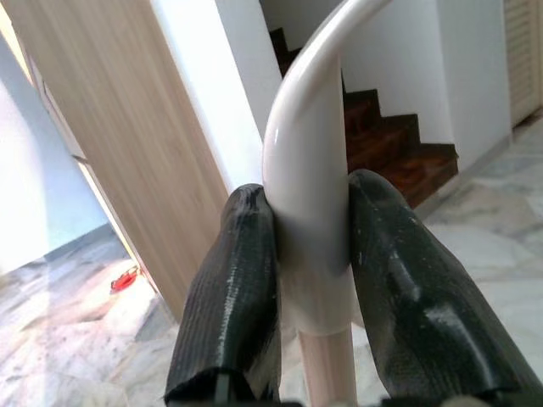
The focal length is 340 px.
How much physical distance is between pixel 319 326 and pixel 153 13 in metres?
1.36

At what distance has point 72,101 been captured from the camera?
1.10 metres

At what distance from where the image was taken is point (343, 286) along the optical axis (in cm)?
9.2

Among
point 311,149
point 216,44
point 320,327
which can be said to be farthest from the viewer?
point 216,44

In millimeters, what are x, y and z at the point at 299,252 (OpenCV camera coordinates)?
(7, 14, 85)

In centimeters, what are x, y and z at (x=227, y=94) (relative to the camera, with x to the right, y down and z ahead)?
(-13.5, -31.7, 105.2)

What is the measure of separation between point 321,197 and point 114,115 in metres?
1.26

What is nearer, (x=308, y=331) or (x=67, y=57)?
(x=308, y=331)

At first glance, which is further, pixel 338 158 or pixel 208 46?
pixel 208 46

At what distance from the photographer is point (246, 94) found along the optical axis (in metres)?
0.98

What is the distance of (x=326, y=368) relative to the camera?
0.11 metres

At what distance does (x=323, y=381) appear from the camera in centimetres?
11.1

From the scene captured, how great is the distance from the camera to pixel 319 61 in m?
0.07

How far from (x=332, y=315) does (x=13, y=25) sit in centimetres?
130.3

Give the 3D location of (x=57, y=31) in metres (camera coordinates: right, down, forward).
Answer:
(-0.662, -0.512, 1.058)

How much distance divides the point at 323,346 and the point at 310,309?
0.02 meters

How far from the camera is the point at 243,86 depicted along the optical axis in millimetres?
971

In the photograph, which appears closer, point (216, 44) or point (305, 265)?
point (305, 265)

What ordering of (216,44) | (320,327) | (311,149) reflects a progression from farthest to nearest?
(216,44) → (320,327) → (311,149)

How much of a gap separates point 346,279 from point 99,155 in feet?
4.07

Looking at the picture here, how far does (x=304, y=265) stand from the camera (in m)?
0.09

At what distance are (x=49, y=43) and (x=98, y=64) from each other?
13.9cm

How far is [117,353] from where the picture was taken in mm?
1370
